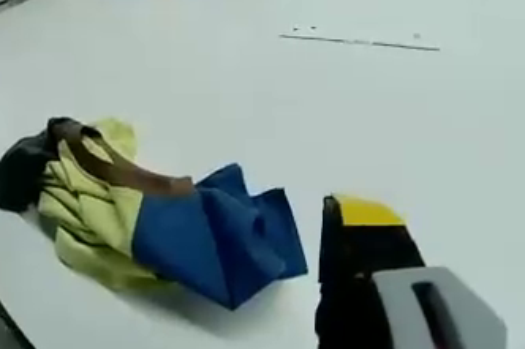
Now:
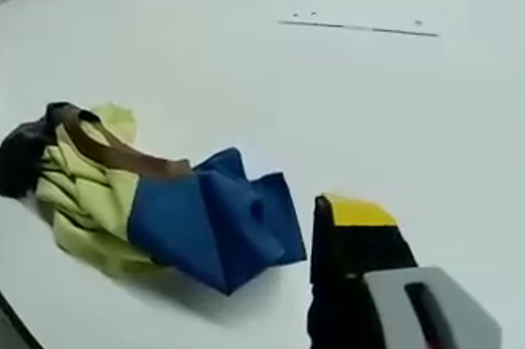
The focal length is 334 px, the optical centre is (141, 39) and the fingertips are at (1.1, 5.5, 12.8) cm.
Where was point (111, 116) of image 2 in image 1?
[112, 131]
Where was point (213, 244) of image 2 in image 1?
[217, 260]
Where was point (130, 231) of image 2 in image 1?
[134, 247]
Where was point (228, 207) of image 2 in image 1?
[231, 224]
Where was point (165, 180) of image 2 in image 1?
[168, 198]
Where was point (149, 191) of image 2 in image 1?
[152, 209]
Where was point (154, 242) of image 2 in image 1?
[158, 258]
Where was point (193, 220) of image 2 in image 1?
[197, 236]
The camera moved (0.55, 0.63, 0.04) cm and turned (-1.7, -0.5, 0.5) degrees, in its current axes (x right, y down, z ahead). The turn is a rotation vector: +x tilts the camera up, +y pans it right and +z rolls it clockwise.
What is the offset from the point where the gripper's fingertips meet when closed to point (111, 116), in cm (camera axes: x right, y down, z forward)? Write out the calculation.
Same point in image 1: (112, 131)
Lens distortion: small
Corrected for the turn = (112, 131) rotated by (1.7, 0.5, -0.5) degrees = (116, 121)
Parallax in x = 116 - 111 = 5 px, too small to triangulate
Estimated depth ≈ 37.2 cm
Right of the camera ≈ -3.5 cm
Down from the camera ≈ 8.7 cm
From the fingertips = (right, down, depth) - fingertips = (-3.5, 8.7, 37.2) - (1.1, 5.5, 12.8) = (-4.6, 3.2, 24.4) cm
Would the fingertips close on that exact spot? no
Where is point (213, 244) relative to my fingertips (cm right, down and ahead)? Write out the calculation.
Same point in image 1: (217, 260)
Lens distortion: too large to triangulate
Estimated depth ≈ 18.3 cm
Right of the camera ≈ 4.6 cm
Down from the camera ≈ 13.3 cm
From the fingertips = (right, down, depth) - fingertips = (4.6, 13.3, 18.3) - (1.1, 5.5, 12.8) = (3.5, 7.8, 5.5) cm
Would the fingertips close on that exact spot? no
